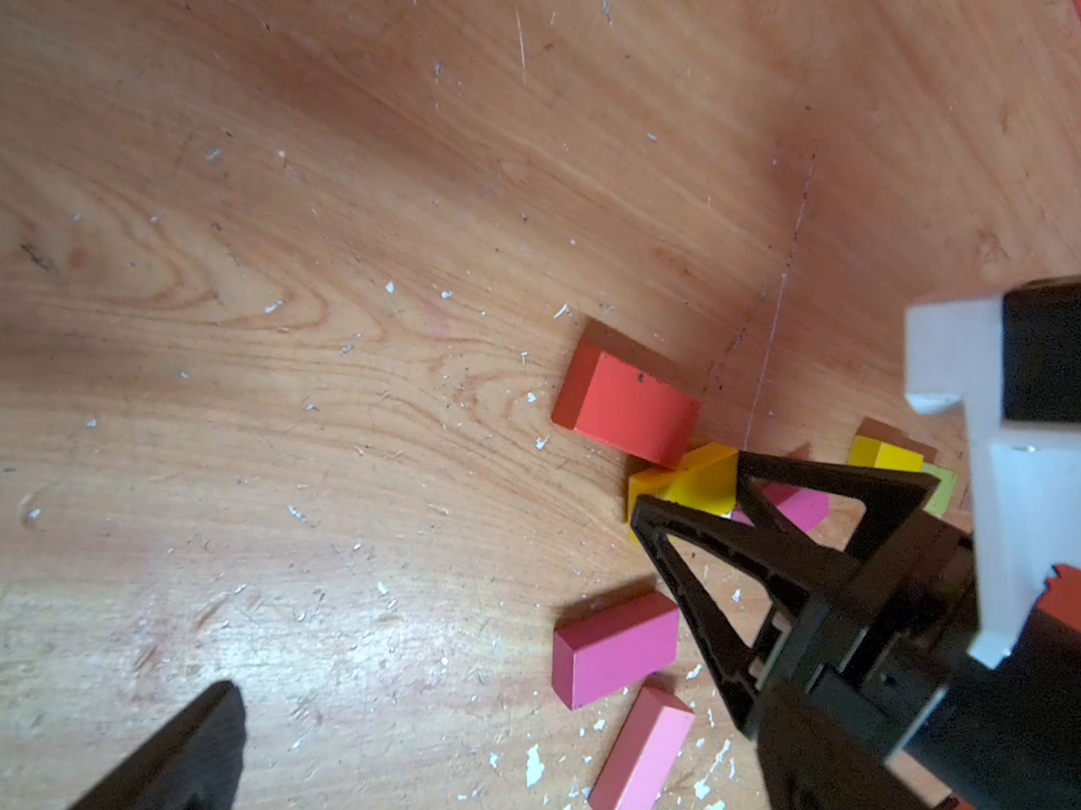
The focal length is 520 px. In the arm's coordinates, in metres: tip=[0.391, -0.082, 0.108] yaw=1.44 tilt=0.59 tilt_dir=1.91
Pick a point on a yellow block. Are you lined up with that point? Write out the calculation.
Yellow block: at (701, 483)
Spot straight below the gripper: (362, 527)
Offset right in the image ≈ 0.139 m
Offset up in the image ≈ -0.005 m (as if seen from straight overhead; perspective puts the point's pixel above the landing spot)
Image right, in the arm's axes = (cos(yaw), sin(yaw)) = (cos(1.44), sin(1.44)) = (0.130, 0.991)
Image up, in the arm's axes = (-sin(yaw), cos(yaw)) = (-0.991, 0.130)
Move = offset right × image right + offset up × image up = 0.139 × (0.130, 0.991) + (-0.005) × (-0.991, 0.130) = (0.023, 0.137) m
Target = tip + move = (0.391, -0.082) + (0.023, 0.137) = (0.414, 0.055) m
Length of the move = √(0.023² + 0.137²) = 0.139 m
Lined up (within 0.02 m)? 0.139 ≥ 0.02, so no
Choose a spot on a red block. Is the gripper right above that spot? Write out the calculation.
Red block: at (618, 406)
Spot straight below the gripper: (362, 527)
Offset right in the image ≈ 0.094 m
Offset up in the image ≈ 0.030 m
Image right, in the arm's axes = (cos(yaw), sin(yaw)) = (cos(1.44), sin(1.44)) = (0.130, 0.991)
Image up, in the arm's axes = (-sin(yaw), cos(yaw)) = (-0.991, 0.130)
Move = offset right × image right + offset up × image up = 0.094 × (0.130, 0.991) + 0.030 × (-0.991, 0.130) = (-0.018, 0.097) m
Target = tip + move = (0.391, -0.082) + (-0.018, 0.097) = (0.373, 0.015) m
Length of the move = √((-0.018)² + 0.097²) = 0.099 m
Lined up (within 0.02 m)? 0.099 ≥ 0.02, so no
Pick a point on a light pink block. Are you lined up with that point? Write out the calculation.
Light pink block: at (655, 732)
Spot straight below the gripper: (362, 527)
Offset right in the image ≈ 0.128 m
Offset up in the image ≈ -0.121 m
Image right, in the arm's axes = (cos(yaw), sin(yaw)) = (cos(1.44), sin(1.44)) = (0.130, 0.991)
Image up, in the arm's axes = (-sin(yaw), cos(yaw)) = (-0.991, 0.130)
Move = offset right × image right + offset up × image up = 0.128 × (0.130, 0.991) + (-0.121) × (-0.991, 0.130) = (0.137, 0.111) m
Target = tip + move = (0.391, -0.082) + (0.137, 0.111) = (0.528, 0.029) m
Length of the move = √(0.137² + 0.111²) = 0.176 m
Lined up (within 0.02 m)? 0.176 ≥ 0.02, so no
